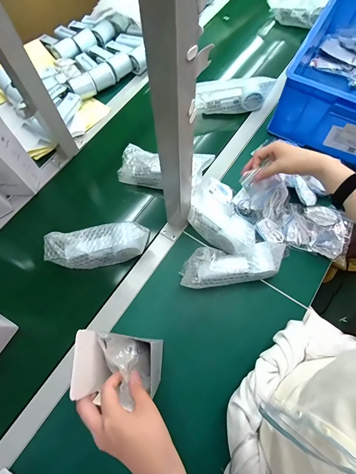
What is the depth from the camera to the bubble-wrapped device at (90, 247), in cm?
55.6
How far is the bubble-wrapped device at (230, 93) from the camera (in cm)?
71.0
